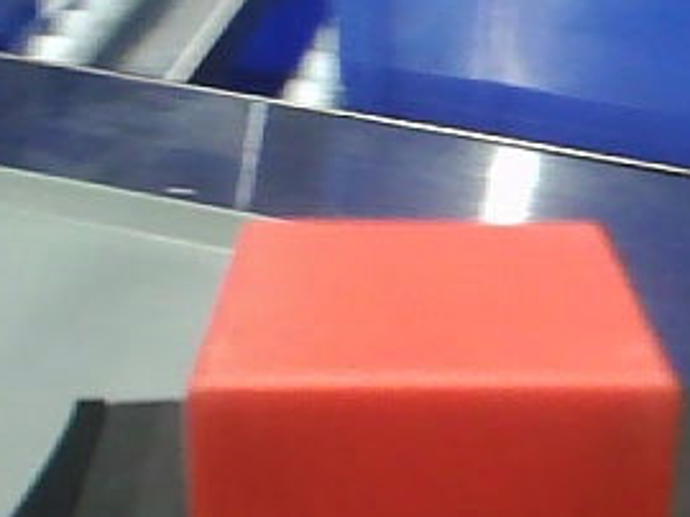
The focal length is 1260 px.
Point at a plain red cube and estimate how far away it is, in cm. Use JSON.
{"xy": [435, 405], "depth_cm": 8.0}
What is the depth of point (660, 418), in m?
0.082
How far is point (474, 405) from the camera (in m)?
0.080
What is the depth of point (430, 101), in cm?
72.5
